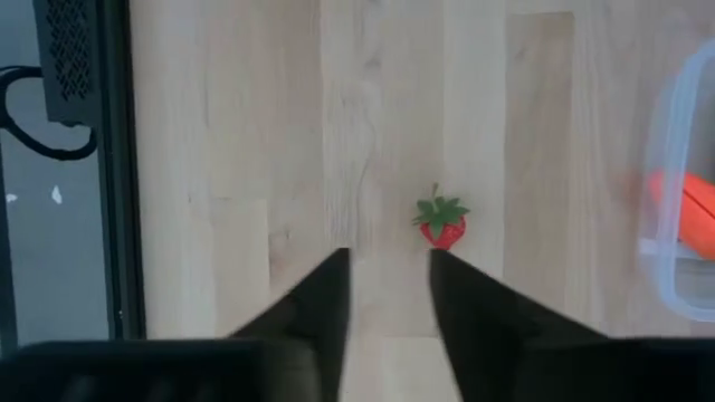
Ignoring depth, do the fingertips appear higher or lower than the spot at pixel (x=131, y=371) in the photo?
Higher.
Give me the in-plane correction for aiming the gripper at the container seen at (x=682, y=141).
Right by 19.4 centimetres, up by 1.5 centimetres.
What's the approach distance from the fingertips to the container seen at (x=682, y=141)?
13.2 centimetres.
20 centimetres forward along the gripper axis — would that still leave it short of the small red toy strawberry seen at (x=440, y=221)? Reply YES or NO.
NO.
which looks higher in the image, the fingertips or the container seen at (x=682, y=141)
The container seen at (x=682, y=141).
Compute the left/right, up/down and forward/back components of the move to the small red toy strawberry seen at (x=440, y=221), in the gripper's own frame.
Right by 4.6 centimetres, down by 4.4 centimetres, forward by 14.0 centimetres.
